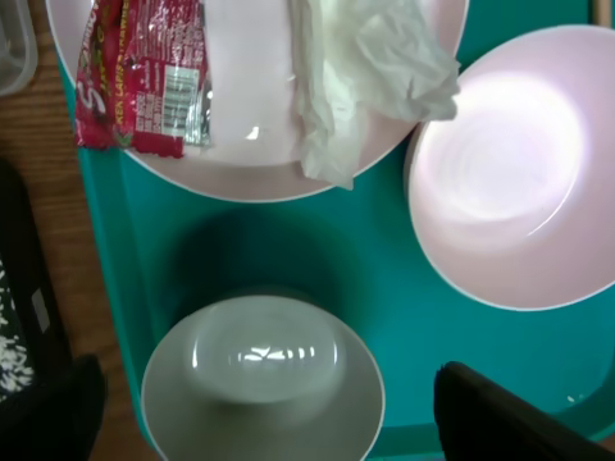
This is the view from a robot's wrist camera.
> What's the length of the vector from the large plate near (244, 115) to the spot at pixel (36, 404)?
16.8 centimetres
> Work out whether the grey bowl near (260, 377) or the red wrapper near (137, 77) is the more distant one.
The grey bowl
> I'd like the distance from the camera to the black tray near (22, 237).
20.4 centimetres
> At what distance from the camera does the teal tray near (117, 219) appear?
21.6 centimetres
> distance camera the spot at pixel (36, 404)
6.5 centimetres
